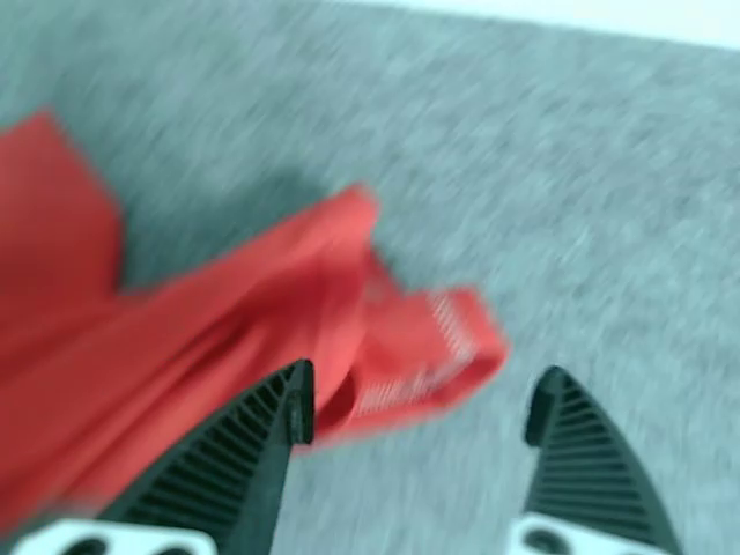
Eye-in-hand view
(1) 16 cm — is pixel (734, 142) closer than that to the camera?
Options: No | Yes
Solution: No
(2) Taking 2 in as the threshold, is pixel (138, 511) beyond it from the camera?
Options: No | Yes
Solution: Yes
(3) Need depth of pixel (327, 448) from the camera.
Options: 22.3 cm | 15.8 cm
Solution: 22.3 cm
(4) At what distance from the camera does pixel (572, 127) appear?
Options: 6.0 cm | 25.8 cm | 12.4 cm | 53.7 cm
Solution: 25.8 cm
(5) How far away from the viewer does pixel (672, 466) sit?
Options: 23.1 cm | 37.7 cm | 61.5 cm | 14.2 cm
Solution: 23.1 cm
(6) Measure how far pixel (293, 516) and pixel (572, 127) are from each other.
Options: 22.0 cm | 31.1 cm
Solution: 22.0 cm
